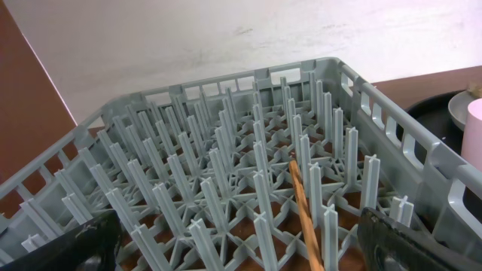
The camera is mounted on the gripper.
(1) find the forward offset of the pink cup at [471, 151] from the fingertips along the gripper's axis
Tell me briefly.
Solution: 16.0 cm.
(2) which way to nudge the arm for the pink cup at [471, 151], left or right
Tell me briefly.
Solution: The answer is right.
